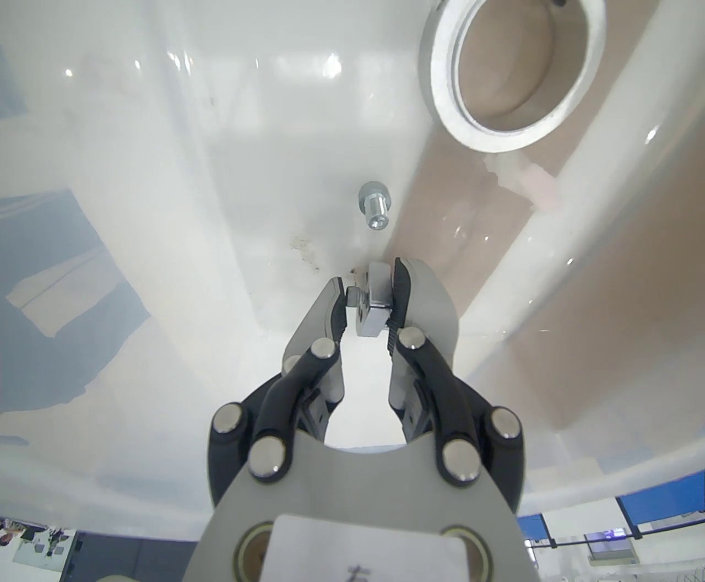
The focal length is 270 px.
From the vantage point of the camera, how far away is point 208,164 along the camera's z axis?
0.093 metres

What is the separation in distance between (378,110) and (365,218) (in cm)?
3.8

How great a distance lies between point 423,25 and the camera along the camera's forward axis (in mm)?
73

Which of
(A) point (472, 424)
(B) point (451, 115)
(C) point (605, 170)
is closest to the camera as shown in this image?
(A) point (472, 424)

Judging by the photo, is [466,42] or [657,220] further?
[657,220]

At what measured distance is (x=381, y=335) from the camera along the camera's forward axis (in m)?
0.182

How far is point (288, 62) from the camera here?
0.076 meters

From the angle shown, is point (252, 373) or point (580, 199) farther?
point (252, 373)

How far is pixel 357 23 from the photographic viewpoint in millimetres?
71

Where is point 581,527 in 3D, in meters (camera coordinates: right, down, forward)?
(2.324, 2.655, 2.540)

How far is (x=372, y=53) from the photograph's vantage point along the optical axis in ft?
0.252

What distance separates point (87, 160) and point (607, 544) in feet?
15.252

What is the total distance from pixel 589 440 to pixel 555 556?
4.758m

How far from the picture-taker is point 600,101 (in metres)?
0.090

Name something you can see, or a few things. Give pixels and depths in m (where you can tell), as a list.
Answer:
- clear shiny plastic tray (166,220)
- short threaded silver bolt (374,212): 0.104 m

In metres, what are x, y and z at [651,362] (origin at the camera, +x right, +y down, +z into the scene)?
(0.126, 0.037, 0.109)

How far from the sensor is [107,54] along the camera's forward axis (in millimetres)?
67

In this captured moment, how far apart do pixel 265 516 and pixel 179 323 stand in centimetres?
13.3
